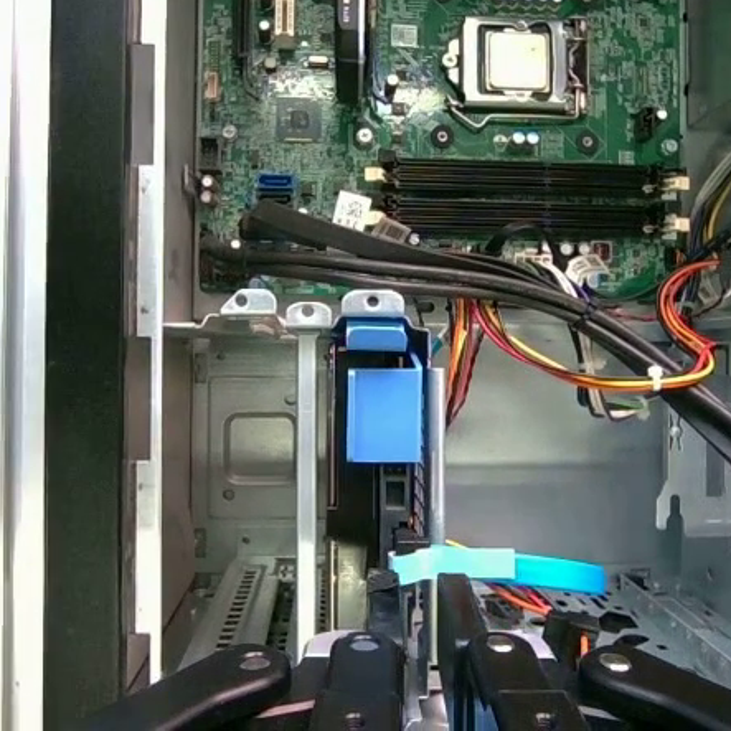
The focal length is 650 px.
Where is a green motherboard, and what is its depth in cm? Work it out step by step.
Location: (271, 113)
Edges: (198, 88), (680, 88)
Apparent size = 680 - 198 = 482 px
Real size ≈ 24.8 cm
Depth = focal length · real size / apparent size = 650 · 24.8 / 482 = 33.4 cm
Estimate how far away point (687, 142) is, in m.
0.349
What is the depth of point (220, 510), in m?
0.329
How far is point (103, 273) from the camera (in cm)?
16.0
